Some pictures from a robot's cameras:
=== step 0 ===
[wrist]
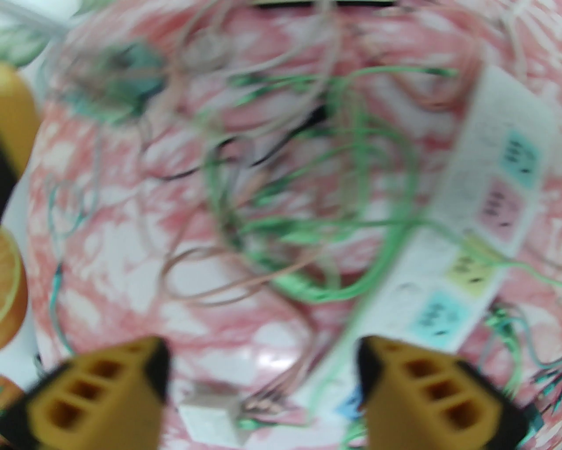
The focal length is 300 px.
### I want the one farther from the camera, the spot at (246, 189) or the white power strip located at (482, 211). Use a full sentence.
Comparing the spot at (246, 189) with the white power strip located at (482, 211), the object at greater depth is the spot at (246, 189).

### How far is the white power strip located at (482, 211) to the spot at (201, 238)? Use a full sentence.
Measured in 3D, the distance from the white power strip located at (482, 211) to the spot at (201, 238) is 222 mm.

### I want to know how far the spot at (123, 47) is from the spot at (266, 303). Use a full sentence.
Measured in 3D, the distance from the spot at (123, 47) to the spot at (266, 303) is 250 mm.

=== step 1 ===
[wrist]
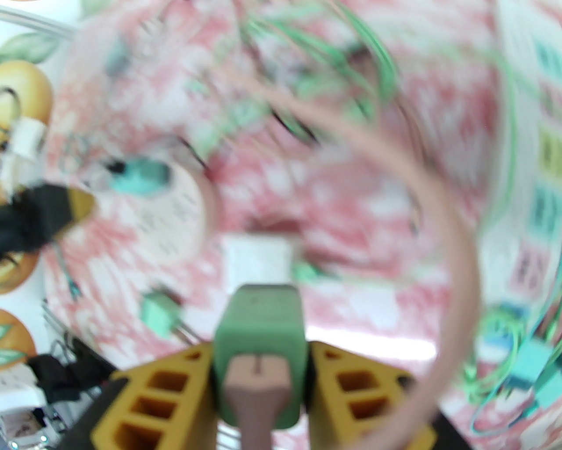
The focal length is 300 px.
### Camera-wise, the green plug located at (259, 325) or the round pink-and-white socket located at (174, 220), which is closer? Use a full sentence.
Out of the green plug located at (259, 325) and the round pink-and-white socket located at (174, 220), closest to the camera is the green plug.

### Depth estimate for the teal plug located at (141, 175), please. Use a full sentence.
The camera is separated from the teal plug located at (141, 175) by 237 mm.

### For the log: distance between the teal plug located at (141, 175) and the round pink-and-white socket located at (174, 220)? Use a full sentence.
In the real scene, the teal plug located at (141, 175) and the round pink-and-white socket located at (174, 220) are separated by 56 mm, point to point.

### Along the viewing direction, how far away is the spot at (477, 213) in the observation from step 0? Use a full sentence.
The spot at (477, 213) in the observation from step 0 has a depth from the camera of 148 mm.

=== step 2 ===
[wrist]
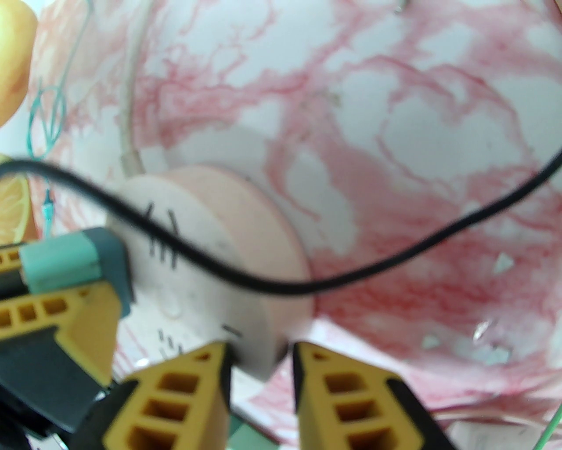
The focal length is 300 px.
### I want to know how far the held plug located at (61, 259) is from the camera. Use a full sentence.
The range from the camera to the held plug located at (61, 259) is 89 mm.

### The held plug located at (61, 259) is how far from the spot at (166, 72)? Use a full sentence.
Measured in 3D, the distance from the spot at (166, 72) to the held plug located at (61, 259) is 93 mm.

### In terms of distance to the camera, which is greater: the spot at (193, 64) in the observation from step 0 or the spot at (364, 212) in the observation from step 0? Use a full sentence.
Measured from the camera, the farther of the spot at (193, 64) in the observation from step 0 and the spot at (364, 212) in the observation from step 0 is the spot at (193, 64) in the observation from step 0.

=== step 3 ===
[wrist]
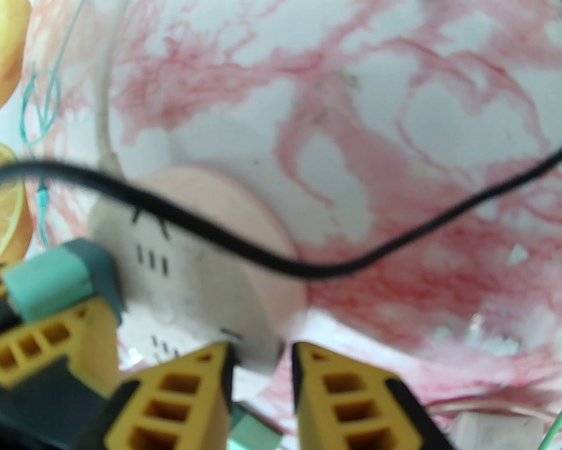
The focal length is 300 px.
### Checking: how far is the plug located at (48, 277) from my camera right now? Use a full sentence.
The image puts the plug located at (48, 277) at a depth of 79 mm.

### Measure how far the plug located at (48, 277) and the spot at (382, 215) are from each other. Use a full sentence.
A straight line from the plug located at (48, 277) to the spot at (382, 215) would be 113 mm long.

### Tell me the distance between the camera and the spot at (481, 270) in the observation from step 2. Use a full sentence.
The estimated depth of the spot at (481, 270) in the observation from step 2 from the camera is 67 mm.

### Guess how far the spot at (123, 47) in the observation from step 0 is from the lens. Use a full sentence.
The scene depth at the spot at (123, 47) in the observation from step 0 is 199 mm.

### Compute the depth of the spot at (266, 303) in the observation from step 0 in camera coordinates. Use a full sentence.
The z-distance from the camera to the spot at (266, 303) in the observation from step 0 is 229 mm.

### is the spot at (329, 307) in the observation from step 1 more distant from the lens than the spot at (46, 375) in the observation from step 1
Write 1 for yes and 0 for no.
0

